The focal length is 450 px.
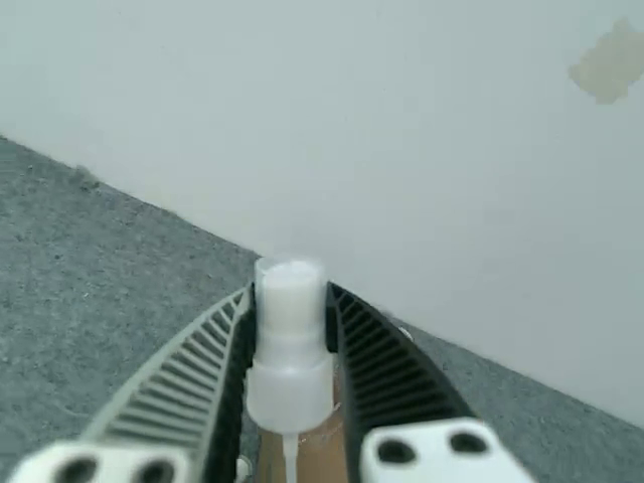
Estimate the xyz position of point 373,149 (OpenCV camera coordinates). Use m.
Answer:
(0.053, -0.097, 0.466)

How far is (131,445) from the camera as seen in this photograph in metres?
0.076

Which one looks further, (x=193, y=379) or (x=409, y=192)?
(x=409, y=192)

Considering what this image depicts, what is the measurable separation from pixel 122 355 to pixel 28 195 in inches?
8.95

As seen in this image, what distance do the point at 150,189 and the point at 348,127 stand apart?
231 mm

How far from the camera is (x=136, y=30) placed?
422 millimetres

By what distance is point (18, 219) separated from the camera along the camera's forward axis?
46.1 cm

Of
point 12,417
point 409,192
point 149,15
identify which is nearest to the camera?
point 12,417

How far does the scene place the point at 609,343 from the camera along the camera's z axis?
0.584 meters

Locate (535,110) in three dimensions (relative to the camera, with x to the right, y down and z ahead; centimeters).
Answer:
(20.6, -13.0, 44.1)

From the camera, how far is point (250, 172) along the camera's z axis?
0.487 m

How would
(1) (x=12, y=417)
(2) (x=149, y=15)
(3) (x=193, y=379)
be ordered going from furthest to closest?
(2) (x=149, y=15) → (1) (x=12, y=417) → (3) (x=193, y=379)

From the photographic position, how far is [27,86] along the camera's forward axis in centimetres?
45.4

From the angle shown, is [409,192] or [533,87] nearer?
[533,87]

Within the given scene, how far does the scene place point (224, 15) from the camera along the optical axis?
1.363 ft

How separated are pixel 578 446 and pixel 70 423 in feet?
2.038

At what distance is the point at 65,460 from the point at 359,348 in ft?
0.195

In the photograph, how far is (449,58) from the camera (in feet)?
1.392

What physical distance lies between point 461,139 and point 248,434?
0.344 meters

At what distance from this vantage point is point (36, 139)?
484 millimetres

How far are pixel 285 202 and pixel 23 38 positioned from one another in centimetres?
29.4

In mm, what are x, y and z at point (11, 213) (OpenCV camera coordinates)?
(-315, -31, 462)
